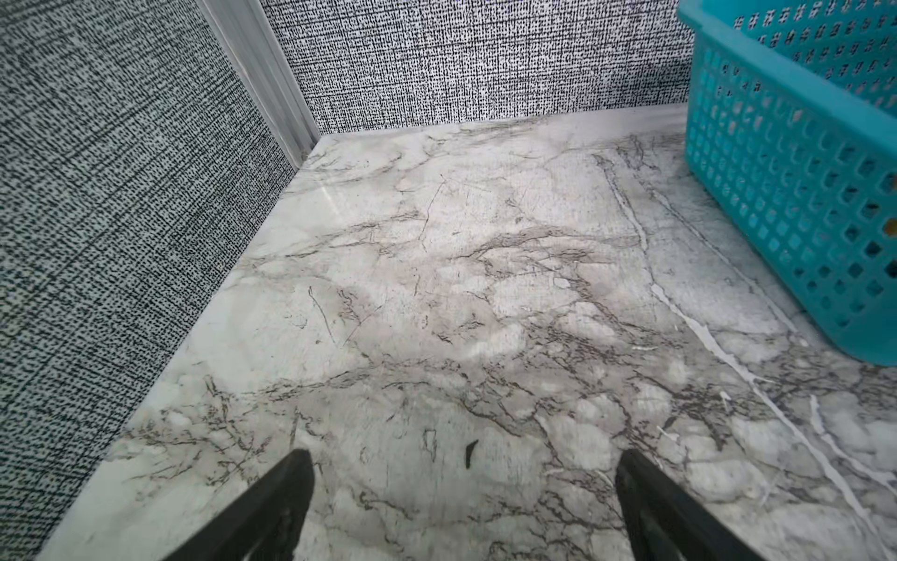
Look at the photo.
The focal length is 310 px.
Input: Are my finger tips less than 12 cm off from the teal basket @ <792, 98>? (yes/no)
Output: no
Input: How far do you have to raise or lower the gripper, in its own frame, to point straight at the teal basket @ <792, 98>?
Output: 9.6 cm up
